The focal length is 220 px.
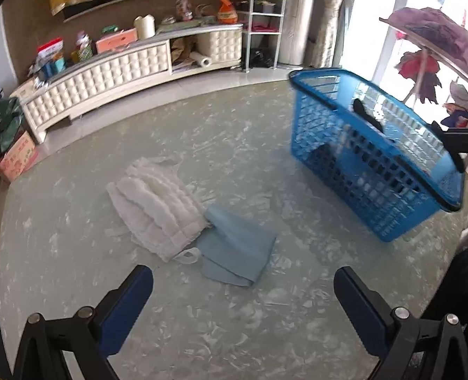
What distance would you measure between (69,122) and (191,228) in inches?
62.78

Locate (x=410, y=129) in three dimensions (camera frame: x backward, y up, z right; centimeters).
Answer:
(-23.4, 9.8, 26.6)

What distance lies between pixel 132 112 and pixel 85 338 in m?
1.41

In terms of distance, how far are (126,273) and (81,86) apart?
1.43 meters

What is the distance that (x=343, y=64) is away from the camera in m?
1.66

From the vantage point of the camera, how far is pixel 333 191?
0.28 m

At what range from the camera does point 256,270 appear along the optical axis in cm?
20.9

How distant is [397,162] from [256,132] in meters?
0.25

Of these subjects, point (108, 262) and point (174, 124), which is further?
point (174, 124)

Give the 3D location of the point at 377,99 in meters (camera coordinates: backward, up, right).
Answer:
(-0.273, 0.155, 0.233)

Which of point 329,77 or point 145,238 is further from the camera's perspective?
point 329,77

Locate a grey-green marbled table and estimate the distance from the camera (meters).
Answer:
(204, 336), 0.174 meters

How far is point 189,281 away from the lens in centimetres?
21.0

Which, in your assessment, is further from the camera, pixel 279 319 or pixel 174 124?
pixel 174 124

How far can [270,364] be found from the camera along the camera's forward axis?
6.14 inches

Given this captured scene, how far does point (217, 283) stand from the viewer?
0.21m

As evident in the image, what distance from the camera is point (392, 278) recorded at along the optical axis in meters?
0.20

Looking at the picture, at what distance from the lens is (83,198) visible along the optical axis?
272 millimetres
